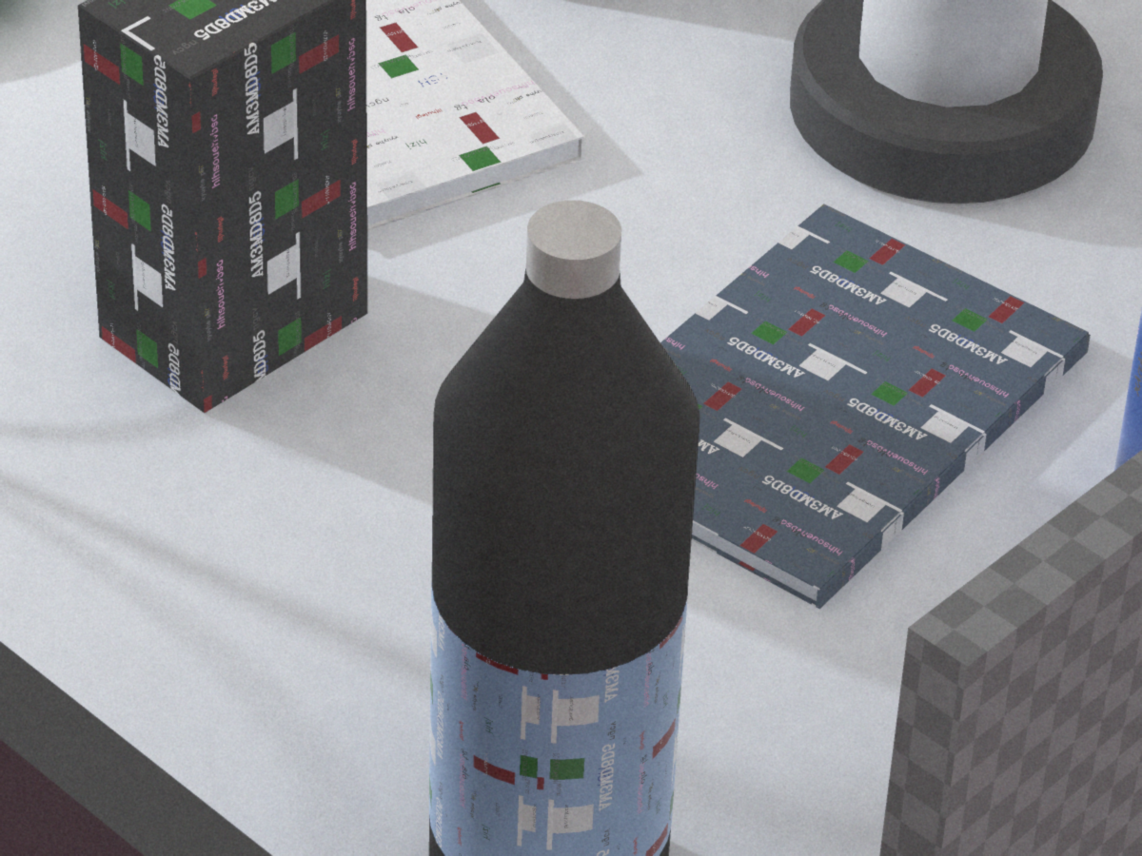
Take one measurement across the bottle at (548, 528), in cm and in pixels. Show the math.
True span ≈ 8.6 cm
Edges: (432, 527), (690, 530)
Span in the image = sqrt((690 - 432)^2 + (530 - 527)^2) = 258 px
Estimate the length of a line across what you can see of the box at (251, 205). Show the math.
True span ≈ 11.5 cm
Edges: (90, 207), (366, 205)
Span in the image = sqrt((366 - 90)^2 + (207 - 205)^2) = 276 px
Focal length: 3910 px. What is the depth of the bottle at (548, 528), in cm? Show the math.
Depth = focal length * true span / span in the image = 3910 * 8.6 / 258 = 130.3 cm
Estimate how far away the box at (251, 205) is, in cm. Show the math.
Depth = focal length * true span / span in the image = 3910 * 11.5 / 276 = 162.9 cm
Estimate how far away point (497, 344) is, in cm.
125.7
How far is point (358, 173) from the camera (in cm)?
162.5
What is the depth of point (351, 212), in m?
1.635
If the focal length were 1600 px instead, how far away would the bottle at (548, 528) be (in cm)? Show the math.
Depth = focal length * true span / span in the image = 1600 * 8.6 / 258 = 53.3 cm
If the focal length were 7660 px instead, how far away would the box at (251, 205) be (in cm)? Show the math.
Depth = focal length * true span / span in the image = 7660 * 11.5 / 276 = 319.2 cm
